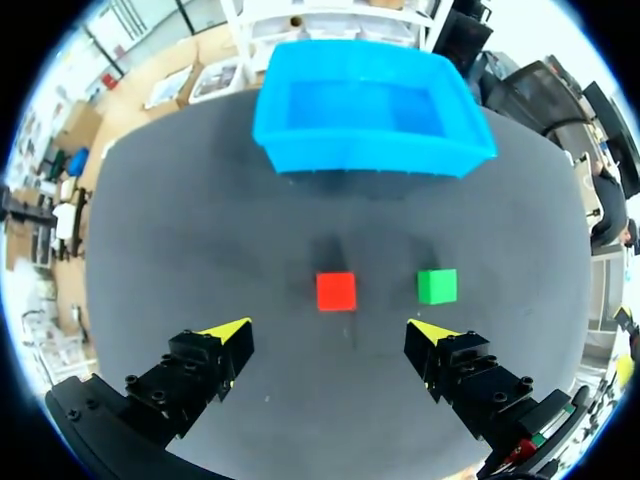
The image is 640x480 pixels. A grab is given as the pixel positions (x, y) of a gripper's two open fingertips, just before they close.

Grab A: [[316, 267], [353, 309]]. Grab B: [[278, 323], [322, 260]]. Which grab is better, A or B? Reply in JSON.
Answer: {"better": "A", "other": "slips"}

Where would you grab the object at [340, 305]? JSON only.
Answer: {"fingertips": [[306, 289], [363, 288]]}

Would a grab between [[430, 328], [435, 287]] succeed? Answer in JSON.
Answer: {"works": false, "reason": "finger_hits_object"}

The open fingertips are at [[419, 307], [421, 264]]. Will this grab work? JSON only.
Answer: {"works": true}

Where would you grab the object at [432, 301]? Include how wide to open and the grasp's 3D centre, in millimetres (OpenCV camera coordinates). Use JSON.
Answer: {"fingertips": [[398, 269], [462, 291]], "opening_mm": 82, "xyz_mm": [105, 37, 192]}

